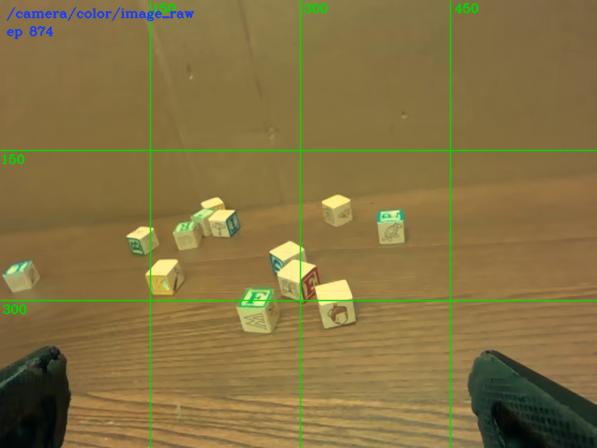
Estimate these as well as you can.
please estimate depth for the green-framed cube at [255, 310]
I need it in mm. roughly 377 millimeters
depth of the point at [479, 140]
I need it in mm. roughly 570 millimeters
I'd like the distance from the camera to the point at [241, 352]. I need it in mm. roughly 368 millimeters
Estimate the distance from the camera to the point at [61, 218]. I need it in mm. roughly 782 millimeters
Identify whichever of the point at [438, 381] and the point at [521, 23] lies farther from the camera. the point at [521, 23]
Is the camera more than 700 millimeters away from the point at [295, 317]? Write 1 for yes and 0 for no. 0
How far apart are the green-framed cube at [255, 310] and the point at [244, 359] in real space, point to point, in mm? roughly 44 millimeters
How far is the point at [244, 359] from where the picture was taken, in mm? roughly 361 millimeters
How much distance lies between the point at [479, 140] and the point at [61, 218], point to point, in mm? roughly 763 millimeters
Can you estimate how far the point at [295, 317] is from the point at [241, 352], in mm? roughly 63 millimeters
